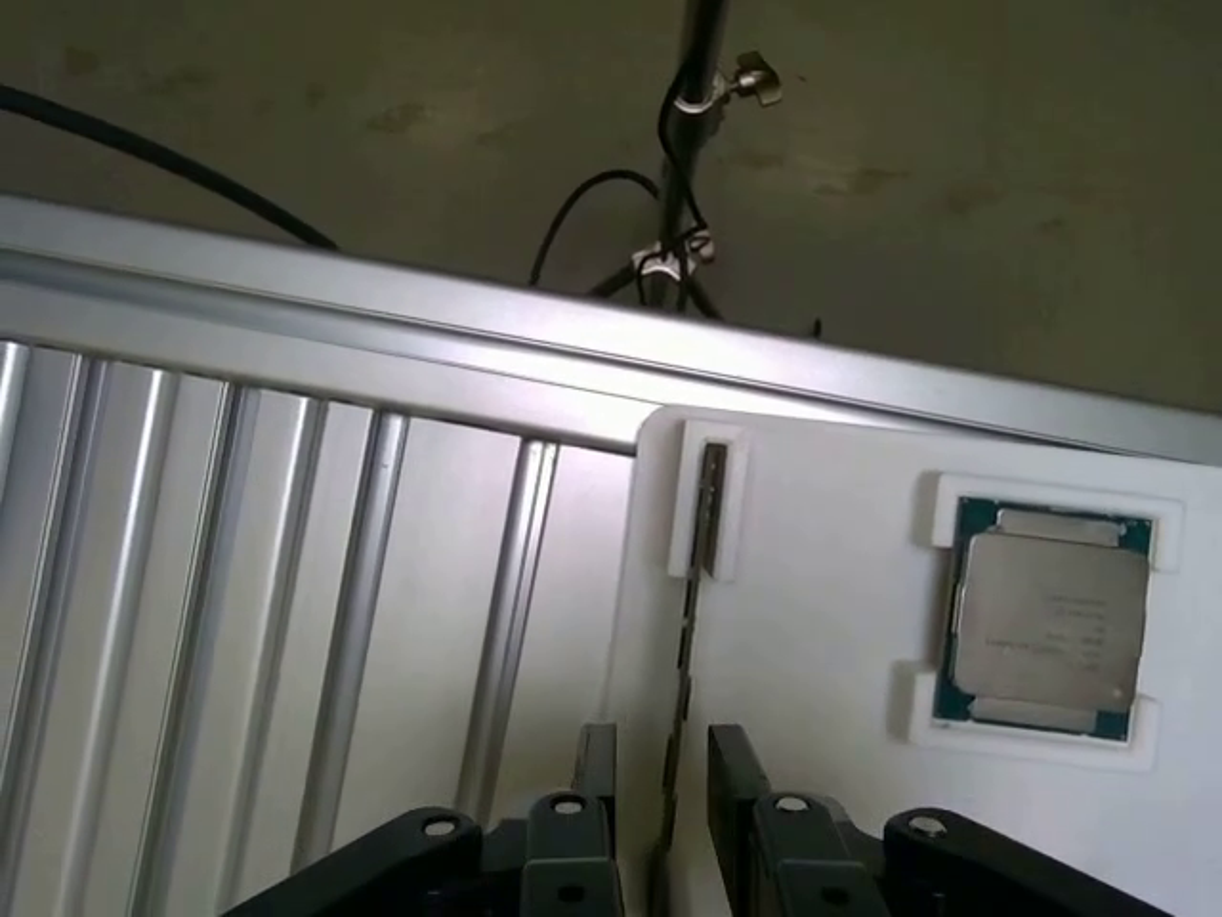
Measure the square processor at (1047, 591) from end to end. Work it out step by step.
Actual span ≈ 5.2 cm
Opposite edges: (1031, 728), (1058, 508)
Span in the image = √((1058 - 1031)² + (728 - 508)²) = 222 px
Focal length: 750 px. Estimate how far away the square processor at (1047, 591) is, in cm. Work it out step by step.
Distance = focal length · actual span / span in the image = 750 · 5.2 / 222 = 17.6 cm
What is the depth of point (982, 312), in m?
1.06
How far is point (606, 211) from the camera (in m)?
1.08
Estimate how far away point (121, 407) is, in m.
0.20
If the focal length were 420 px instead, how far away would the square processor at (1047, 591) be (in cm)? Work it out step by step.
Distance = focal length · actual span / span in the image = 420 · 5.2 / 222 = 9.8 cm
